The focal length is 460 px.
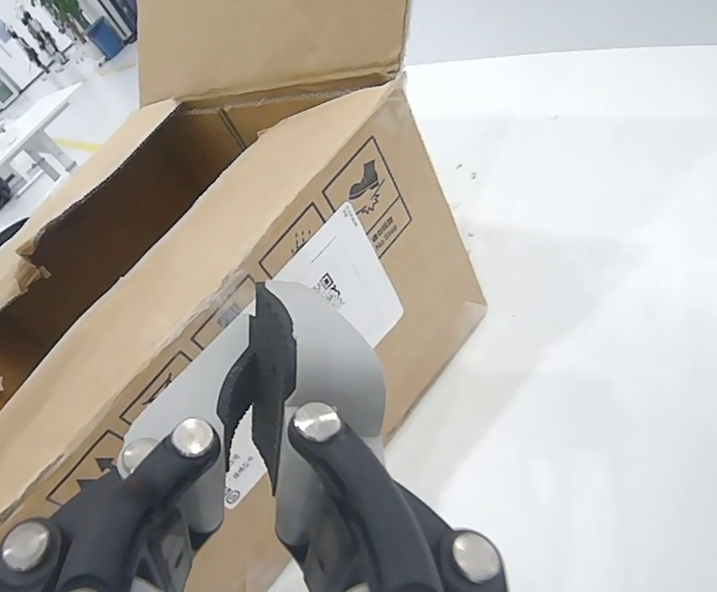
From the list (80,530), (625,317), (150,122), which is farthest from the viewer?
(150,122)

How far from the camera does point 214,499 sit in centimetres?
8.2

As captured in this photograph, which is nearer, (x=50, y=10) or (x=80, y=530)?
(x=80, y=530)

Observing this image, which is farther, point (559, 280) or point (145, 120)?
point (145, 120)

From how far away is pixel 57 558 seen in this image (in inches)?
2.26

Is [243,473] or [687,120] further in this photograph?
[687,120]

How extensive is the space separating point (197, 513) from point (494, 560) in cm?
5.1

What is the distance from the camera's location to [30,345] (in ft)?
1.030

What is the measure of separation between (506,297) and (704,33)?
1.429m

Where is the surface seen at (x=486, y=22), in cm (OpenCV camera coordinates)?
(46.9, -102.2, 183.0)

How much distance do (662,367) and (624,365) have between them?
1.6cm

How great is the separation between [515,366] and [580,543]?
9.4 cm

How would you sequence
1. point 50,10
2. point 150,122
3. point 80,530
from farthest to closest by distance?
point 50,10, point 150,122, point 80,530

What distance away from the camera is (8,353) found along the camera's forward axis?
11.23 inches

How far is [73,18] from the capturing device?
5233 millimetres

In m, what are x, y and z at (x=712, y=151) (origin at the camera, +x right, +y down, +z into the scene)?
(0.210, -0.086, 0.306)

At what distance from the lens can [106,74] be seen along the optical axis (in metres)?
5.256

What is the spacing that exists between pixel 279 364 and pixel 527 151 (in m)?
0.335

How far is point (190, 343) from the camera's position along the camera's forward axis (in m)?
0.160

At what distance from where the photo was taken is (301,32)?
0.234 metres

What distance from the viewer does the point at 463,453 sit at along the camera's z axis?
0.253 m

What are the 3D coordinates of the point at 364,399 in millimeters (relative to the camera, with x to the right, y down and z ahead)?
(1, 22, 96)

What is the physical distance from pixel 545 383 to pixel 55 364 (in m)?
0.251
